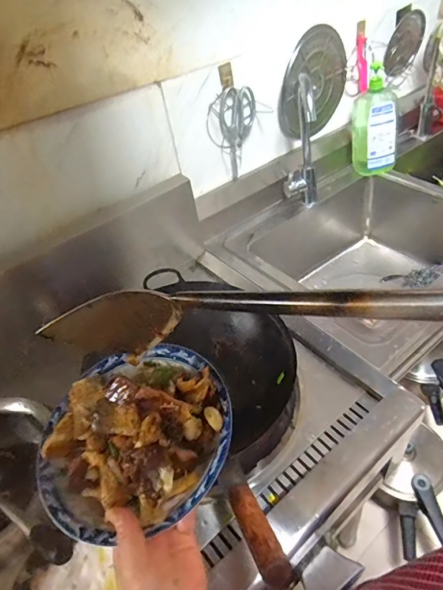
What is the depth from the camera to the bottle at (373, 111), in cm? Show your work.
Edges: (373, 62), (373, 175)
Physical span across the view ≈ 32.0 cm
Span in the image = 175 - 62 = 113 px
Focal length ≈ 420 px
Depth = focal length * physical span / span in the image = 420 * 32.0 / 113 = 118.9 cm
